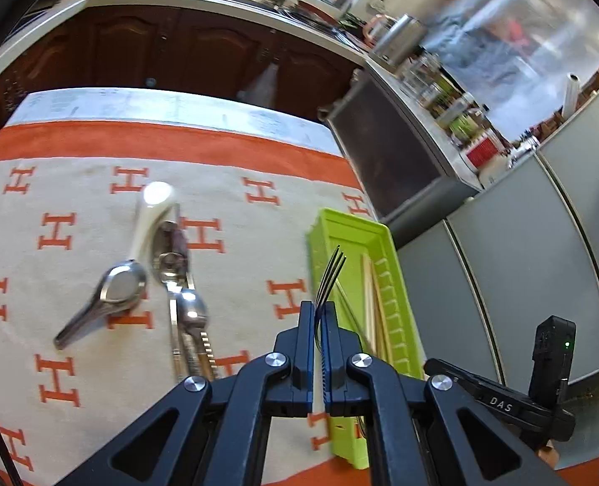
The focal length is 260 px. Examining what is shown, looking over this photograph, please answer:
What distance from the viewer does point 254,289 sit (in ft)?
0.880

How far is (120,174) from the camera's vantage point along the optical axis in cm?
24.8

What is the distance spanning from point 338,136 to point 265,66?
407 mm

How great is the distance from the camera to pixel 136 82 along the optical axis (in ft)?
2.128

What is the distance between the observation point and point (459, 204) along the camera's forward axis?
0.651 m

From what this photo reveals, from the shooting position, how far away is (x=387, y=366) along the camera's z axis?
0.073 m

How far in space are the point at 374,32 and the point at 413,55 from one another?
9.13 inches

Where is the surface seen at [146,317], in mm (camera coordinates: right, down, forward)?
(-141, 68, 200)

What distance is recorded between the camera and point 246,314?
250 millimetres

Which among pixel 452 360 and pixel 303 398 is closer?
pixel 303 398

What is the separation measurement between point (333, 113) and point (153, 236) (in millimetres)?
986

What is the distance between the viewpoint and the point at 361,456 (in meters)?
0.190

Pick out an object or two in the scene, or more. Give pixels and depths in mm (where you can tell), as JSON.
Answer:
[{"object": "green tray", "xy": [334, 228], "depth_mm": 347}, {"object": "metal fork", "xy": [329, 279]}, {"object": "metal soup spoon", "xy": [108, 296], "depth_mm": 170}, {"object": "white ceramic spoon", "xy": [149, 216], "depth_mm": 232}]

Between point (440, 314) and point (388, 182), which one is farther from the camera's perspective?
point (388, 182)

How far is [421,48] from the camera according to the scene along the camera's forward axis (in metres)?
0.840

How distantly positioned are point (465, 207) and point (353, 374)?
2.207ft

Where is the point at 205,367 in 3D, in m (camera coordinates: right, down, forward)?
(-0.086, 0.112, 0.203)

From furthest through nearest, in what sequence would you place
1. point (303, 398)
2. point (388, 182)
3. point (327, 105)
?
point (327, 105) > point (388, 182) > point (303, 398)
